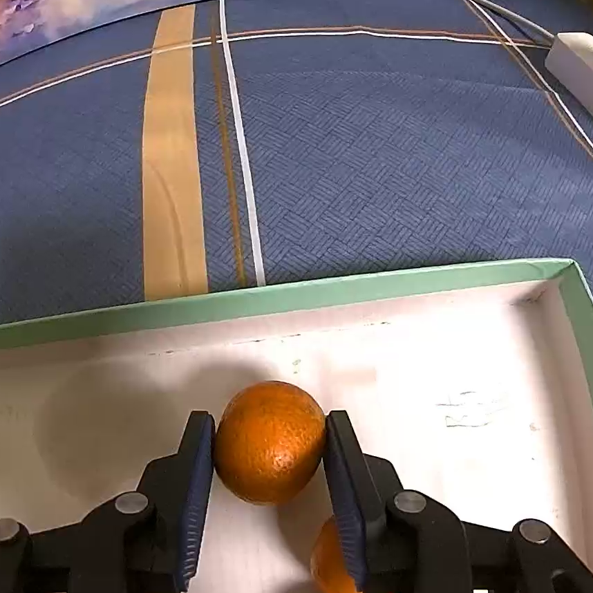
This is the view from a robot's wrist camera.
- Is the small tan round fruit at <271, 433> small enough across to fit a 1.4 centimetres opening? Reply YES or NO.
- NO.
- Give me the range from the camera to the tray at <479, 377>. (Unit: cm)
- 13.5 centimetres.
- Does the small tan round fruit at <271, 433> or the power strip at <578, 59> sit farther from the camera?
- The power strip.
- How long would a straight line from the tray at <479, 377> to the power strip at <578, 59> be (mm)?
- 223 millimetres.
